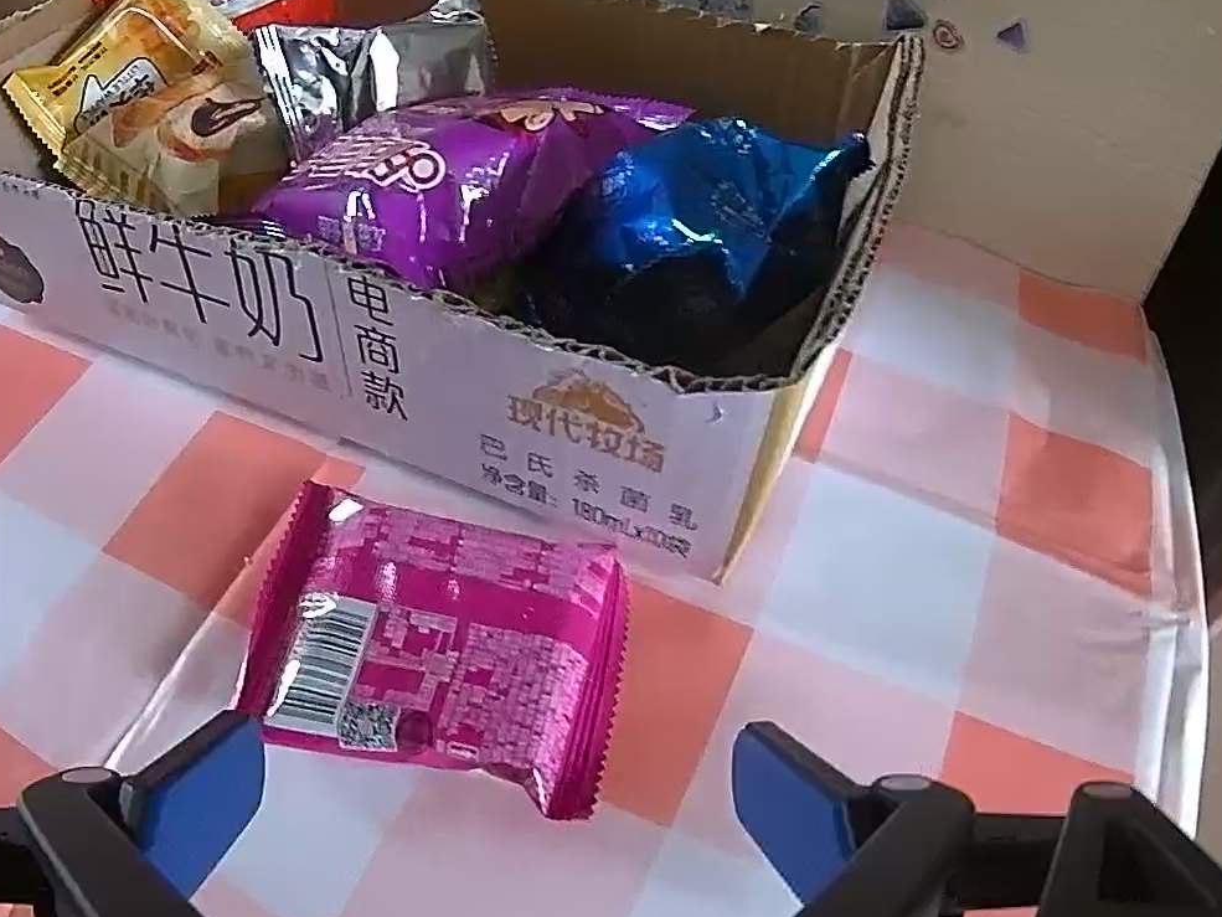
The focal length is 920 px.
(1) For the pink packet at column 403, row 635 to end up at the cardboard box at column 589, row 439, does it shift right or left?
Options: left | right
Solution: right
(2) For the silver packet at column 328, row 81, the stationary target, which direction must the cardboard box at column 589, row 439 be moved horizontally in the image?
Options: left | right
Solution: left
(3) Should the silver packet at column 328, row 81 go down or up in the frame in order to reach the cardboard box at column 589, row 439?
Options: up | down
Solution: down
